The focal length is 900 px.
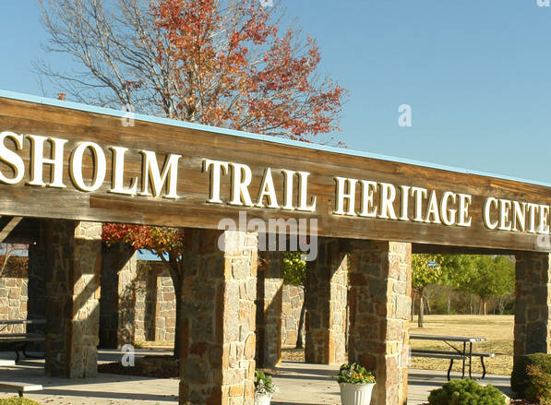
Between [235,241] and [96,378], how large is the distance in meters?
8.22

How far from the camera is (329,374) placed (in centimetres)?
2326

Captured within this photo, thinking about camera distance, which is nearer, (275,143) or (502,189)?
(275,143)

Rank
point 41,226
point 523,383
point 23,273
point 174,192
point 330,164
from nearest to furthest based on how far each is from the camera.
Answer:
point 174,192
point 330,164
point 523,383
point 41,226
point 23,273

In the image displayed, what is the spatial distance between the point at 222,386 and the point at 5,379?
700cm

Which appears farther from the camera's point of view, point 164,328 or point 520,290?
point 164,328

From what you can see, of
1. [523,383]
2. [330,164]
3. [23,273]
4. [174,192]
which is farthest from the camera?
[23,273]

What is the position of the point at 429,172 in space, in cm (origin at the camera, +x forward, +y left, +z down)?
(1687, -286, -54)

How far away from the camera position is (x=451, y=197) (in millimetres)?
17272

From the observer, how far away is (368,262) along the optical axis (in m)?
16.4

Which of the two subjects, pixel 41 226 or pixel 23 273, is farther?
pixel 23 273

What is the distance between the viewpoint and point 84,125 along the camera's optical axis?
11.2 meters

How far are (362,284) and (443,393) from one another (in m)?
2.60

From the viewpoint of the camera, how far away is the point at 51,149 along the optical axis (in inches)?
426

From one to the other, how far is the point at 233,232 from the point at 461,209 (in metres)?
6.20

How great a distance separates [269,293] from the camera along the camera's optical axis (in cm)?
2484

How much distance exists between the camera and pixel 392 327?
1615cm

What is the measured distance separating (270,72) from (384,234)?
1136 centimetres

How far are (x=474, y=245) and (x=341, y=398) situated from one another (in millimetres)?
4171

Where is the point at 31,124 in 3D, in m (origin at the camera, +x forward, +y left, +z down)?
(10.66, 2.86, -0.91)

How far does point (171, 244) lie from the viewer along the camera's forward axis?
72.2ft

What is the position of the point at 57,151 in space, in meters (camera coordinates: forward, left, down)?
(10.87, 2.61, -0.60)

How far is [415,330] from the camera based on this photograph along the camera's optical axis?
1775 inches
